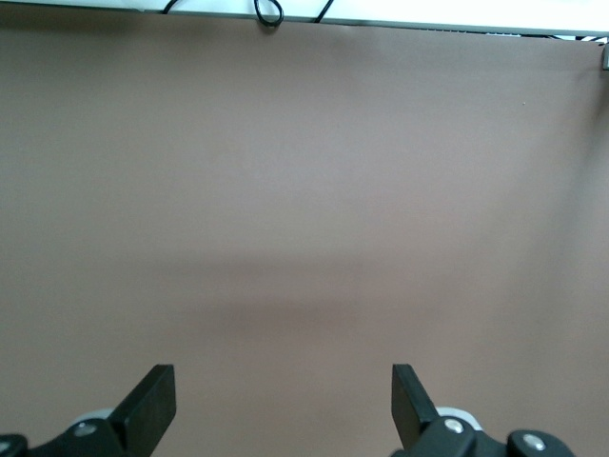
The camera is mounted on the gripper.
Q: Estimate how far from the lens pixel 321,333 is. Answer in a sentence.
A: I'd estimate 59.2 cm.
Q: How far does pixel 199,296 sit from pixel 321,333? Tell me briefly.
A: Best guess: 20.2 cm.
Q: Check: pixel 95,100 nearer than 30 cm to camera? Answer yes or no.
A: No.
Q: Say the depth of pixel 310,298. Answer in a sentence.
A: It's about 58.7 cm away.
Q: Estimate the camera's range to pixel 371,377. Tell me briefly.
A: Roughly 60.1 cm.
